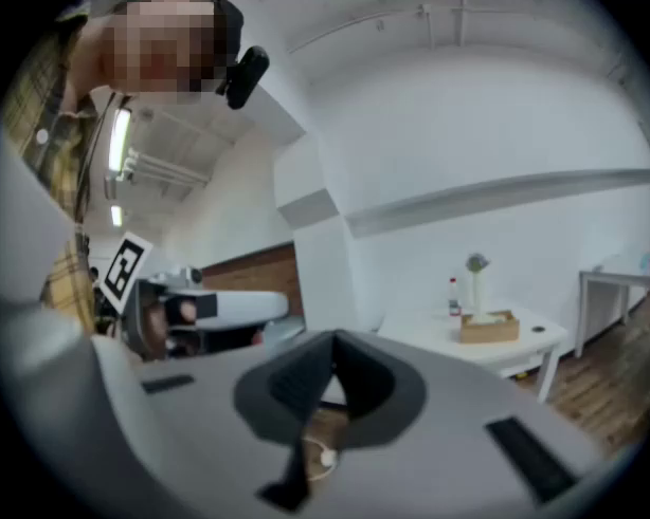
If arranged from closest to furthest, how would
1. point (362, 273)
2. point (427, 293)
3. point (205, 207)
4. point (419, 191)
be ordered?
point (419, 191), point (427, 293), point (362, 273), point (205, 207)

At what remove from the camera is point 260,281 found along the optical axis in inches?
64.12

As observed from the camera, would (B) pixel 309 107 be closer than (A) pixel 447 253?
No

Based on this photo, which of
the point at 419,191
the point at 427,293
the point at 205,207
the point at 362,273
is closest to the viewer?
the point at 419,191

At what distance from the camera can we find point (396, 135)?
33.11 inches

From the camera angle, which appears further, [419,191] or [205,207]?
[205,207]

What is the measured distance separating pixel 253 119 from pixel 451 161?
4.179 ft

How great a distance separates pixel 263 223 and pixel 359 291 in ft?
3.519

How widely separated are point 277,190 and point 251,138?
4.574ft

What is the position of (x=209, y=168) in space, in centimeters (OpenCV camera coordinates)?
(-204.1, -156.4, 221.6)

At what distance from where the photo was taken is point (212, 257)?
1941mm

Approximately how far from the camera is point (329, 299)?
102.5 centimetres

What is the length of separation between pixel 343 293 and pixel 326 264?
21.5 cm

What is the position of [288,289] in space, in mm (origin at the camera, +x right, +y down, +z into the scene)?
(-338, 275, 1454)

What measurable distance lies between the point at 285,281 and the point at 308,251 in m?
0.521

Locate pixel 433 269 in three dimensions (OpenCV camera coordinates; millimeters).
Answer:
(693, 65, 899)

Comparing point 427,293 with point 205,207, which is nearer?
point 427,293

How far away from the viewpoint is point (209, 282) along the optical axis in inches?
88.11

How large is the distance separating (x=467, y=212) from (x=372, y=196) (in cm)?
64.2

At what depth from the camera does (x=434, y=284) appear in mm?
895

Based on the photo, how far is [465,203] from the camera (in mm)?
788

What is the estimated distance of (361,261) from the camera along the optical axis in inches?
44.31

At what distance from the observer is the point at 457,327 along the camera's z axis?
1.902ft
